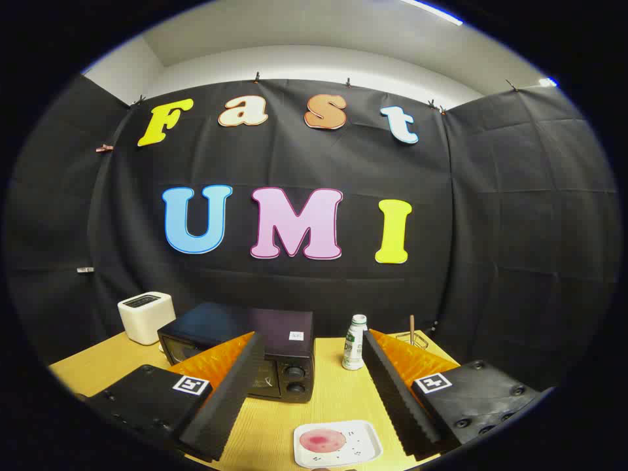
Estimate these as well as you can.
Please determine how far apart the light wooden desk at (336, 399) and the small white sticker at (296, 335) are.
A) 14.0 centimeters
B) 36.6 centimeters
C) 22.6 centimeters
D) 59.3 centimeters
C)

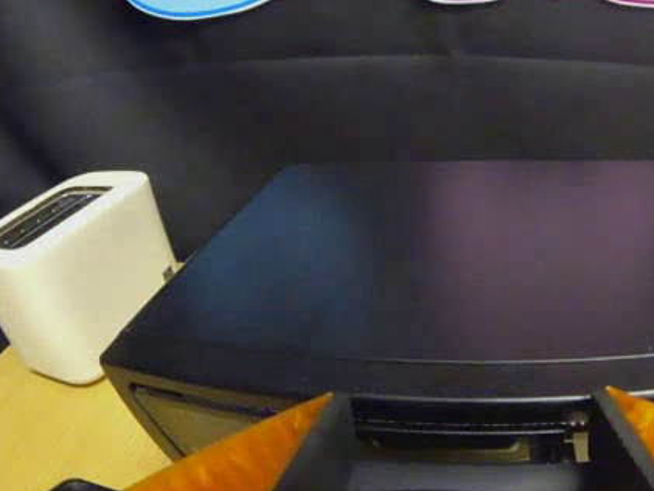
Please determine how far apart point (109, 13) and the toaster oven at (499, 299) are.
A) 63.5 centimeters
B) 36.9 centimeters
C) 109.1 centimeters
A)

